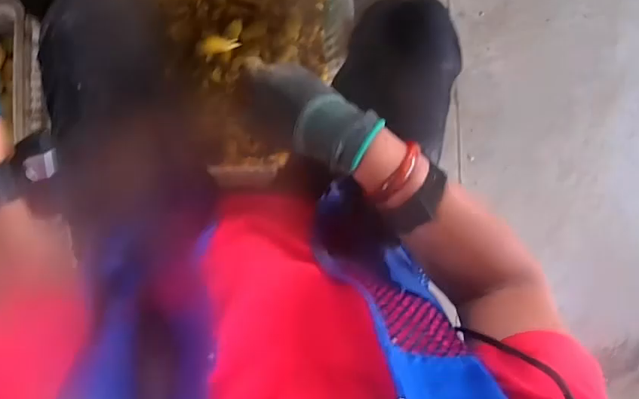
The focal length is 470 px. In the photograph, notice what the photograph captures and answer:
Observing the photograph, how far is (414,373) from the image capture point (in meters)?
0.257

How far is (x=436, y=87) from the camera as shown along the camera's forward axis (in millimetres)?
480

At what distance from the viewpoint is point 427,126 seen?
0.486 m

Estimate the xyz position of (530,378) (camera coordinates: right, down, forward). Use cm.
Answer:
(13.4, 11.4, 25.6)

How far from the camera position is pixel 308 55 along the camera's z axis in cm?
76.8

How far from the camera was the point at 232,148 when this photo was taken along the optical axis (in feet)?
2.571

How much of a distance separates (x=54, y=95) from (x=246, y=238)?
26.4cm

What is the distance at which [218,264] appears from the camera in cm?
31.6

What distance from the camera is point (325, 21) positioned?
0.744 meters

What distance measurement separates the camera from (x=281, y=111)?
38.9 cm

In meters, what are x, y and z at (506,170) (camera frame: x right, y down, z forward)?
(0.435, -0.062, 1.019)

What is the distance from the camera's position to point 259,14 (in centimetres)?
69.9

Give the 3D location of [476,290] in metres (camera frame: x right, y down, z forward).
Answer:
(0.138, 0.081, 0.387)
